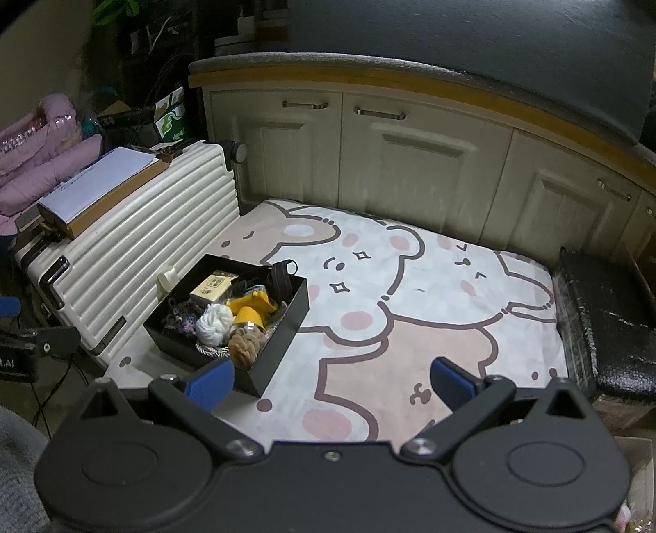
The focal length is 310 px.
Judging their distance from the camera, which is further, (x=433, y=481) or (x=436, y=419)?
(x=436, y=419)

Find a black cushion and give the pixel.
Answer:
[611,312]

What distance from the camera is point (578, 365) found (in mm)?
375

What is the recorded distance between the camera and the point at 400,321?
1.571 ft

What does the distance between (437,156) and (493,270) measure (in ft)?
0.851

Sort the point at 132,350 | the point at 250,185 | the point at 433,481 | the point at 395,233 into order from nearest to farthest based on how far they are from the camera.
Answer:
the point at 433,481, the point at 132,350, the point at 395,233, the point at 250,185

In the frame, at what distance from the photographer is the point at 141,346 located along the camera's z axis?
1.408 ft

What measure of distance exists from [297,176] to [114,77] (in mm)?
699

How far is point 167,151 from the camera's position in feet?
1.734

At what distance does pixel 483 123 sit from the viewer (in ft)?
1.539

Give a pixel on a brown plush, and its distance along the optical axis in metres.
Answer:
[243, 347], 0.351 metres

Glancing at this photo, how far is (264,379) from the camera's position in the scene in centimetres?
38.0

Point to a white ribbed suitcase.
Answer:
(139, 242)

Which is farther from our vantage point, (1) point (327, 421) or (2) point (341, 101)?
(2) point (341, 101)

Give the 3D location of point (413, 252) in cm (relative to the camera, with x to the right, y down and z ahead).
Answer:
(15.8, -6.8, 60.4)

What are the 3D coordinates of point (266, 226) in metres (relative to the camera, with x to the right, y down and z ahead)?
(-0.151, -0.132, 0.666)

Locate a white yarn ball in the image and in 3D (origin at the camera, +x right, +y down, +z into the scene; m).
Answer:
(212,324), at (-0.163, 0.052, 0.387)

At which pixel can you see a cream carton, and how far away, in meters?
(210, 289), 0.455 meters

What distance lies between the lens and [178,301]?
0.446 m

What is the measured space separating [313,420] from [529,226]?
22.79 inches

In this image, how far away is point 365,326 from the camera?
470mm

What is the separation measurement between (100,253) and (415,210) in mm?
622

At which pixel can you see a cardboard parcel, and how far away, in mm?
[96, 187], 372 mm
